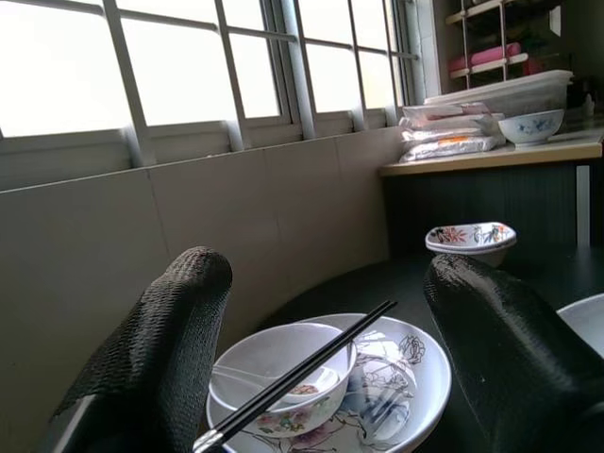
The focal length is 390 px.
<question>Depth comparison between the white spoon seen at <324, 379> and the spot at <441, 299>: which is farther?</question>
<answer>The white spoon seen at <324, 379> sits farther back.</answer>
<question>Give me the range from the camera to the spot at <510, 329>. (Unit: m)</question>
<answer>The spot at <510, 329> sits about 0.067 m away.</answer>
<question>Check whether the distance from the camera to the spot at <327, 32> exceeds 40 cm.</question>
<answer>Yes.</answer>
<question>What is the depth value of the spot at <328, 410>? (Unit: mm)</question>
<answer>About 305 mm.</answer>
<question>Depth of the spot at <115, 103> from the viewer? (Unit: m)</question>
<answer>0.503 m, roughly.</answer>
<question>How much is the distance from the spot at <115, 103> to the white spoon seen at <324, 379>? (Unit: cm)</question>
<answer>Straight line: 43.1 cm.</answer>
